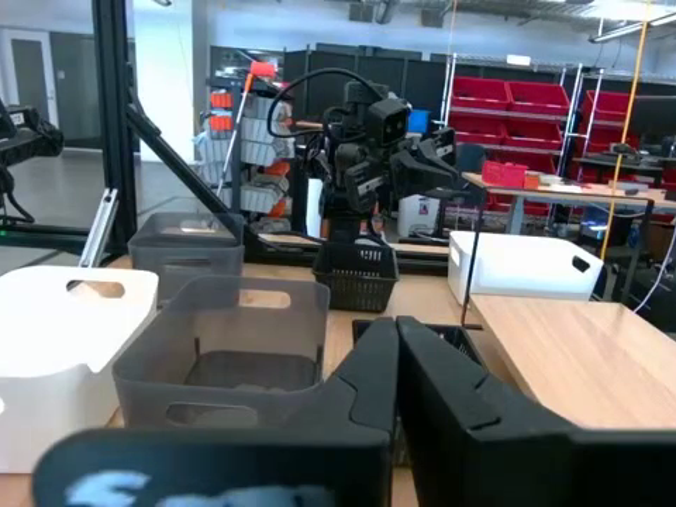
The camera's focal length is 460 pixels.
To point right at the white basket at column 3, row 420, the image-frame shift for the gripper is down.
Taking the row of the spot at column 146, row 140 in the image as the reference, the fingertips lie below it.
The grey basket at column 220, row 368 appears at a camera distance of 452 millimeters.
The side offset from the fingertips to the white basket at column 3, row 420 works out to 235 millimeters to the left.
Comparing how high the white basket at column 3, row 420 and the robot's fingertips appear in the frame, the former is lower.
